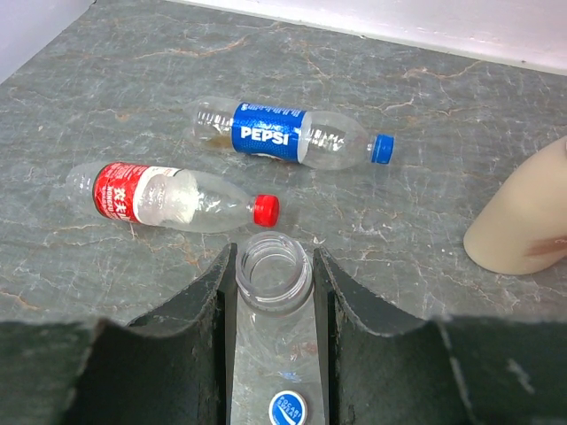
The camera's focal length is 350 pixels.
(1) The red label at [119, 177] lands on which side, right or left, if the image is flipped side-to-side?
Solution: right
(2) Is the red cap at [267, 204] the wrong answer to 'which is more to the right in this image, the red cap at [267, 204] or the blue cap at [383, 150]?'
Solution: yes
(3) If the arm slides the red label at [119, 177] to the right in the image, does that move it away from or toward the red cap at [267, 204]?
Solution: toward
